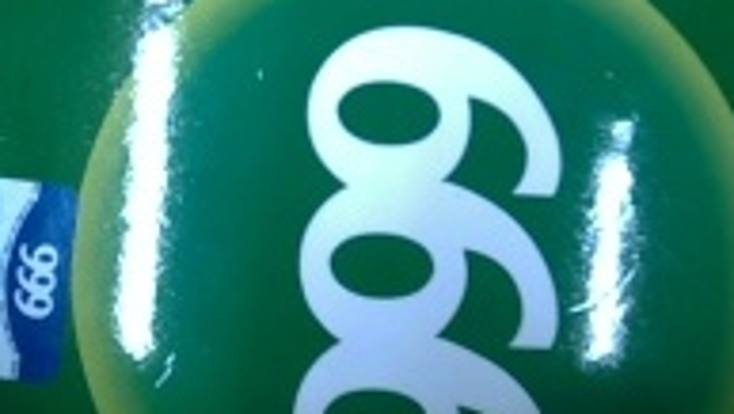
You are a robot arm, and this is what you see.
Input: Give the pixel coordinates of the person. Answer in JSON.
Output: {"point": null}
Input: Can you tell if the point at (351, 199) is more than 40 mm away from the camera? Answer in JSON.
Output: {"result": true}
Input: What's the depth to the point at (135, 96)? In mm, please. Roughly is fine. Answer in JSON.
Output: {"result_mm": 70}
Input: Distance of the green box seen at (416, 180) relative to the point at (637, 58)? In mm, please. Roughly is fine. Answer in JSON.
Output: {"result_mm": 22}
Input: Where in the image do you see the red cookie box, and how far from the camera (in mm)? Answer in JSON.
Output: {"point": null, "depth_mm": null}
